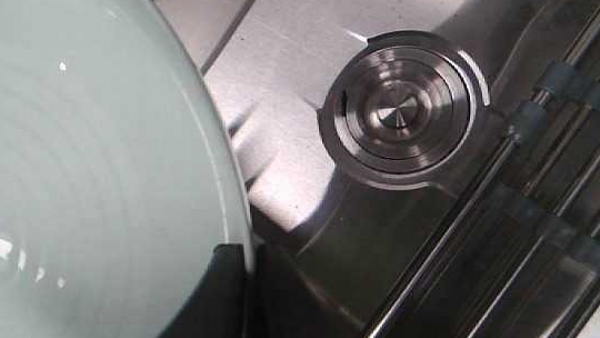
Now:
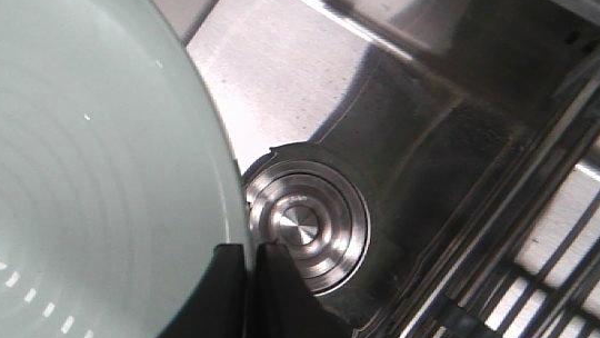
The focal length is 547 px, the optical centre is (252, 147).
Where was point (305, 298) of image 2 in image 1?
on the gripper
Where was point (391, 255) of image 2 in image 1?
[496, 129]
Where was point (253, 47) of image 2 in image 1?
out of view
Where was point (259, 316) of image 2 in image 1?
on the gripper
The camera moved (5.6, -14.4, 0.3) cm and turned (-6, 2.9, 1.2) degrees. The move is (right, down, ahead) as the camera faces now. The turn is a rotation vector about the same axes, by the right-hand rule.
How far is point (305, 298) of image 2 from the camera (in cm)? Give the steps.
In image 1: it moves with the camera, so can't triangulate
Depth by eye ≈ 9.2 cm
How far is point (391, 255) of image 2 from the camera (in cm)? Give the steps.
In image 1: (496, 129)
Lens distortion: small
Corrected for the turn = (496, 129) rotated by (6, -2.9, -1.2) degrees = (465, 67)
Shift in y = 67 - 255 = -188 px
Pixels from centre = 67 - 147 = -80 px
Depth = (focal length * move down - pixels from centre * move ahead) / shift = (547 * (-14.4) - (-80) * 0.3) / (-188) = (-7876.8 - (-24)) / (-188) = -7852.8 / (-188) = 41.8 cm
